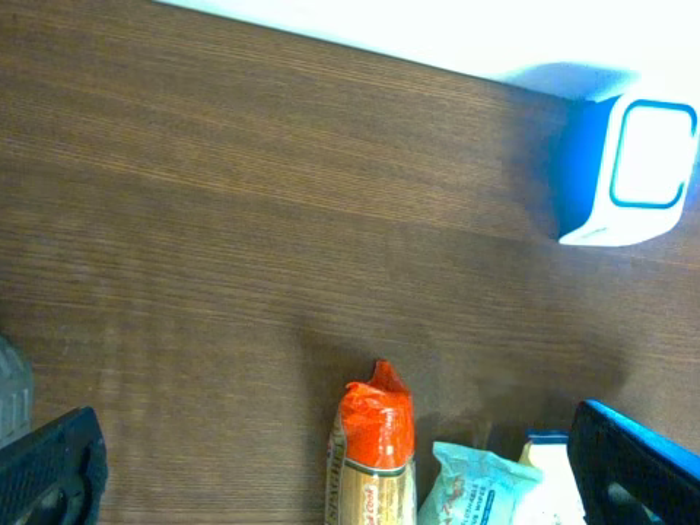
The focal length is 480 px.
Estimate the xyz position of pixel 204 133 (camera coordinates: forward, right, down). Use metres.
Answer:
(0.388, -0.120, -0.107)

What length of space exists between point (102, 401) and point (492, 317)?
328 millimetres

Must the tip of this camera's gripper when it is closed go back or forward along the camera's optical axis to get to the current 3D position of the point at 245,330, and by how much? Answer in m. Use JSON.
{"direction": "forward", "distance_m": 0.283}

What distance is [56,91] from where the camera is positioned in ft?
1.195

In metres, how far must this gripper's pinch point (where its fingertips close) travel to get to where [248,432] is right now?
0.301

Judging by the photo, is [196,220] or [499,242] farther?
[499,242]

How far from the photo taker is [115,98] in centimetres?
37.5

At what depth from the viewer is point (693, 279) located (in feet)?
1.606

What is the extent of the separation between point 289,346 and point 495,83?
316 millimetres

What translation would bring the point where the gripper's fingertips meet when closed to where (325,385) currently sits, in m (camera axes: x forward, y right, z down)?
(0.293, -0.017, 0.067)

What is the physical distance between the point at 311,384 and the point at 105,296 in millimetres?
174

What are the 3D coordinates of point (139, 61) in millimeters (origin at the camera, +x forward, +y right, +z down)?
(382, -173, -164)

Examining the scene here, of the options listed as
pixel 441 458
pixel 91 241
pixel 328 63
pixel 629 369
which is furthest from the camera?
pixel 629 369

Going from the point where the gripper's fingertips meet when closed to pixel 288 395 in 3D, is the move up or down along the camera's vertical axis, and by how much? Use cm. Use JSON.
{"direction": "down", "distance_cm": 7.3}

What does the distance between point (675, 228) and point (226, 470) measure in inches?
19.36

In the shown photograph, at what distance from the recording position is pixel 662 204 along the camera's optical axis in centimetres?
40.3

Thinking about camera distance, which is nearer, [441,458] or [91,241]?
[91,241]

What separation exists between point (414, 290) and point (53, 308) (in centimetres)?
28.6

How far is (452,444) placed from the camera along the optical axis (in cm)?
40.1

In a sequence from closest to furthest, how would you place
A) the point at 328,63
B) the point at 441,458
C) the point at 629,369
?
the point at 441,458 < the point at 328,63 < the point at 629,369

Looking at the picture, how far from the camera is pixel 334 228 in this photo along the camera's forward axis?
0.405 meters

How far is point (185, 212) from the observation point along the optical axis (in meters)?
0.377

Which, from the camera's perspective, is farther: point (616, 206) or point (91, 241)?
point (616, 206)

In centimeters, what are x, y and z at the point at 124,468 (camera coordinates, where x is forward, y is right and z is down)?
(34.5, -16.7, 15.3)

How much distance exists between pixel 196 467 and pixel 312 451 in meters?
0.090

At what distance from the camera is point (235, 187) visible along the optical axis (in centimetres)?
38.9

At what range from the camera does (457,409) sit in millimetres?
412
